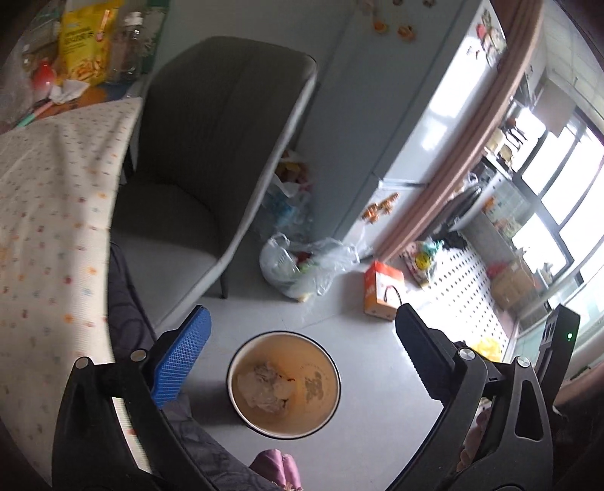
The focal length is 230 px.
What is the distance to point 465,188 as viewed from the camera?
1.172m

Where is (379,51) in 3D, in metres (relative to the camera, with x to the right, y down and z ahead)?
(0.279, -0.684, 0.590)

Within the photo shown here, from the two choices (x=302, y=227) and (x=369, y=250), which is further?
(x=369, y=250)

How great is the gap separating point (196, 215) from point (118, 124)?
1.116ft

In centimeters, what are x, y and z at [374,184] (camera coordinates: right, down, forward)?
(26.2, -20.8, 79.6)

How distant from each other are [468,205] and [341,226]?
1202 millimetres

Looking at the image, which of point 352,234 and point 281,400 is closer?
point 281,400

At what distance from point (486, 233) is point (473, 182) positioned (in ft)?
4.634

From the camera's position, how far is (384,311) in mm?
1069

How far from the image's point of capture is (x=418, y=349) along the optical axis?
8.2cm

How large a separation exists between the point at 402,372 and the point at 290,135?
1126 millimetres

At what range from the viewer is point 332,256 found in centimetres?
88.5

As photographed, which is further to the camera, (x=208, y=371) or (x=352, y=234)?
(x=352, y=234)

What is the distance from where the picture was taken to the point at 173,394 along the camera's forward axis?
0.222 ft

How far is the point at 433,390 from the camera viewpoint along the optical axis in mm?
66

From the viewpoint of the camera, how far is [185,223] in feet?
1.772

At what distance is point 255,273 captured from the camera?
1026mm
